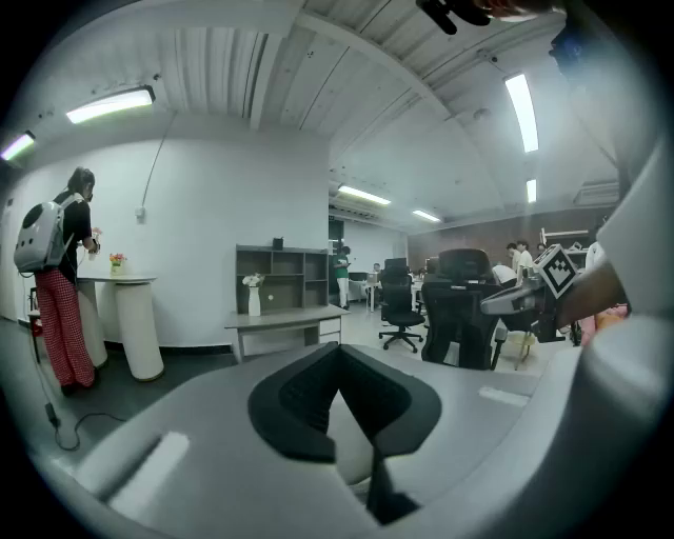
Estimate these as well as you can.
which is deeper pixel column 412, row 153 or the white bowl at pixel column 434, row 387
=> Not in view
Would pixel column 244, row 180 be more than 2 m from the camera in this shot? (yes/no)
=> No
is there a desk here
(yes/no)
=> Yes
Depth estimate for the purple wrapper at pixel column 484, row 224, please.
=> Not visible
